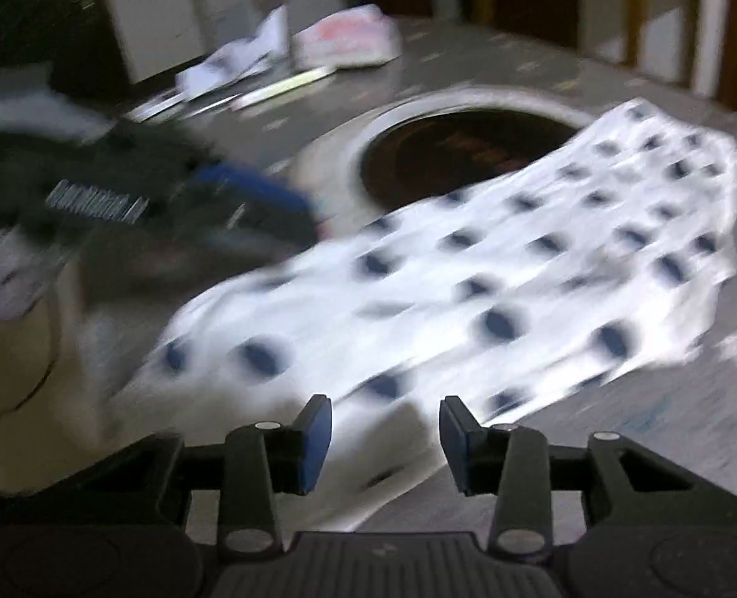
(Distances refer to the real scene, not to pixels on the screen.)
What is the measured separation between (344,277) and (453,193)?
0.12m

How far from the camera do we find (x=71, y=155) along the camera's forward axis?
139 mm

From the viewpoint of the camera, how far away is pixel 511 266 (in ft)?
0.83

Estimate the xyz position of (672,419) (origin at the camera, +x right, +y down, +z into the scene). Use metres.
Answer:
(0.148, 0.059, 0.185)

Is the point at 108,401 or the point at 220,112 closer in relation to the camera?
the point at 108,401

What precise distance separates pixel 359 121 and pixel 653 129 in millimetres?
295

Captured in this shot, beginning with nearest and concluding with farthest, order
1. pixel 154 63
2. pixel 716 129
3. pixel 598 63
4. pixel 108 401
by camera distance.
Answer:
pixel 108 401, pixel 716 129, pixel 598 63, pixel 154 63

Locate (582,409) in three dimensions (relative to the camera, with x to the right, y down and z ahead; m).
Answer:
(0.102, 0.053, 0.201)

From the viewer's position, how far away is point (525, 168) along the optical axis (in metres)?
0.34

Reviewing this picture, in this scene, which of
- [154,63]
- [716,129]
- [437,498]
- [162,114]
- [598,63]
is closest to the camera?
[437,498]

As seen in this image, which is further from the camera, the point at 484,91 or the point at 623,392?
the point at 484,91

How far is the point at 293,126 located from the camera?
1.555ft

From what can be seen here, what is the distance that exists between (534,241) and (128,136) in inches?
9.21

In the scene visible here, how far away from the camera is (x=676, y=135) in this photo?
0.33m

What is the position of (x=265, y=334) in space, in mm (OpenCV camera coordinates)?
(-48, 17, 212)

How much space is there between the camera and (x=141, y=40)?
9.328 ft

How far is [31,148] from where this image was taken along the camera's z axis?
0.13m

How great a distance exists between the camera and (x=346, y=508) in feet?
0.56

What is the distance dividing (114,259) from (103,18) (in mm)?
3524

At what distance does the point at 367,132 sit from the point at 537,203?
0.683ft

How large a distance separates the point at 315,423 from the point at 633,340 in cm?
17.1

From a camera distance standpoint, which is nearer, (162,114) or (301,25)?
(162,114)

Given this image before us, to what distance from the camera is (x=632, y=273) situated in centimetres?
22.7
